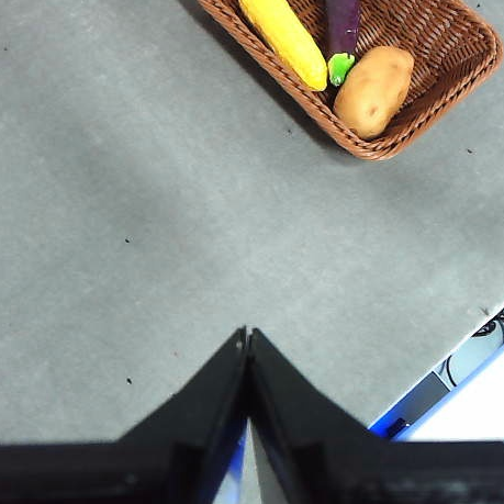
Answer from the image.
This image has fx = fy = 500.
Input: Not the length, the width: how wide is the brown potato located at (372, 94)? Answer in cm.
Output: I'd say 5.7 cm.
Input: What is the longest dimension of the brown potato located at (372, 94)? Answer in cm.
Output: Around 8.9 cm long.
